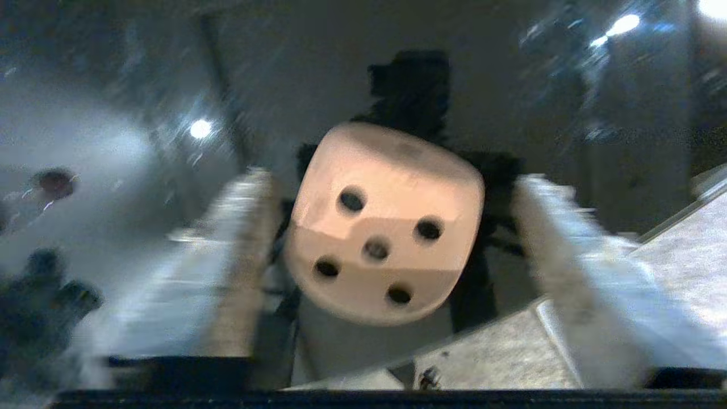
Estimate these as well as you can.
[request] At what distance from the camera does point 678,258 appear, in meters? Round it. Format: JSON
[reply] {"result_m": 0.55}
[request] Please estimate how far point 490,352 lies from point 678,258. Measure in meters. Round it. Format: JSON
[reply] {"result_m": 0.32}
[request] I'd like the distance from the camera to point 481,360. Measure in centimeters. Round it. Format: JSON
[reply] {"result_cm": 63}
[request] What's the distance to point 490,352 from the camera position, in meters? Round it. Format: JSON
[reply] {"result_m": 0.63}
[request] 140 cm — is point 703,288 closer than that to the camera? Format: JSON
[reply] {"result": true}
